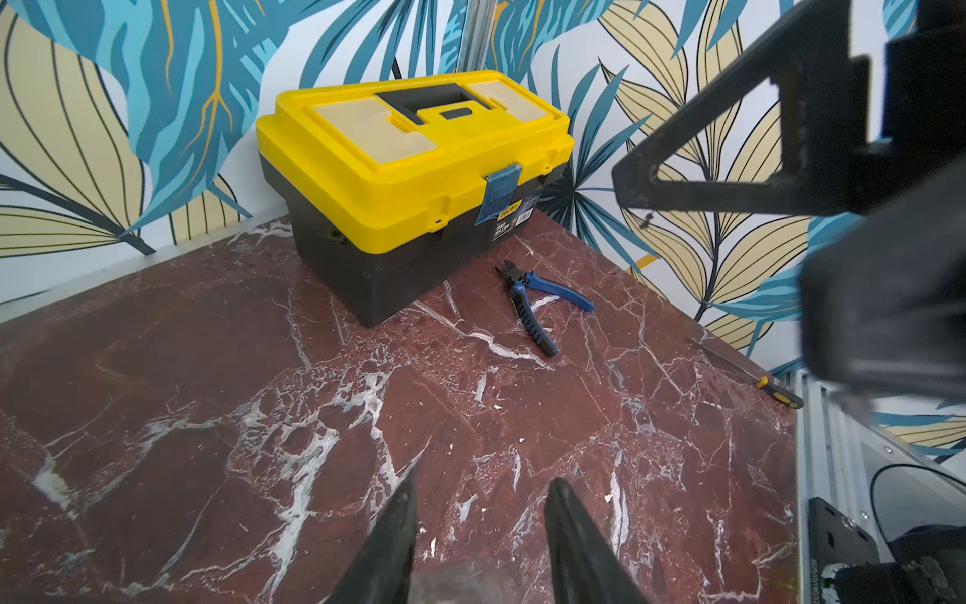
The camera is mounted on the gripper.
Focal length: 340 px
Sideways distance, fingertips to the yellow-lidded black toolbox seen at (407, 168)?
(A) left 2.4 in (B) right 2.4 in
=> (A)
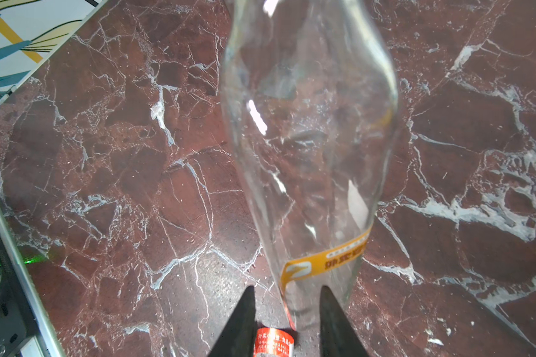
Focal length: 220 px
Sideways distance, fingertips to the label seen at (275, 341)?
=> Left 0.5 in.
